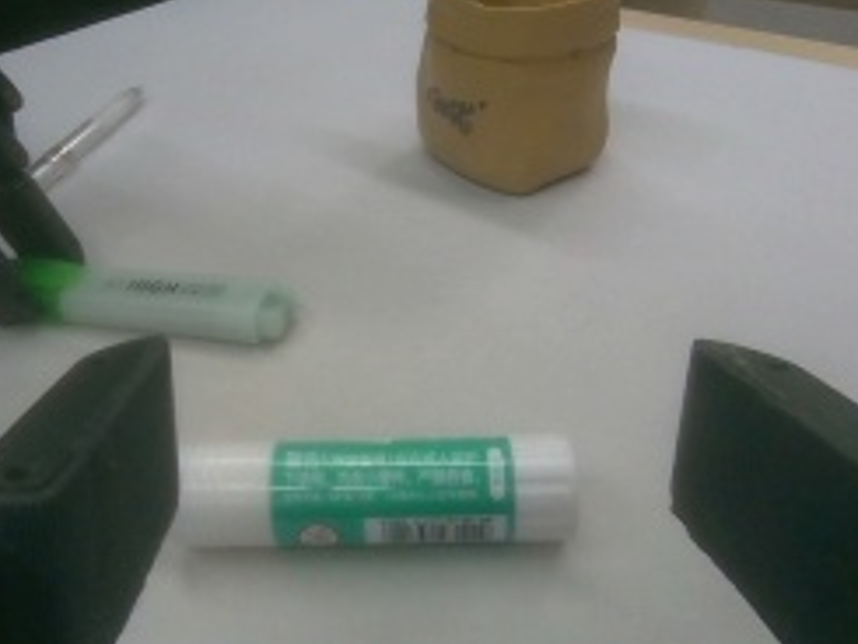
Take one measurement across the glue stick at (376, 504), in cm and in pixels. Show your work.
Actual size ≈ 2.5 cm
Edges: (375, 437), (377, 542)
Size in pixels = √((377 − 375)² + (542 − 437)²) = 105 px
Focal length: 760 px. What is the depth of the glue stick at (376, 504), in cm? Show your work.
Distance = focal length × actual size ÷ size in pixels = 760 × 2.5 ÷ 105 = 18.1 cm
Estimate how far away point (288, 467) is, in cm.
18.1
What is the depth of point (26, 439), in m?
0.074
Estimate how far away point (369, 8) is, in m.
0.531
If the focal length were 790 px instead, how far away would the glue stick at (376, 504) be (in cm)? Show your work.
Distance = focal length × actual size ÷ size in pixels = 790 × 2.5 ÷ 105 = 18.8 cm
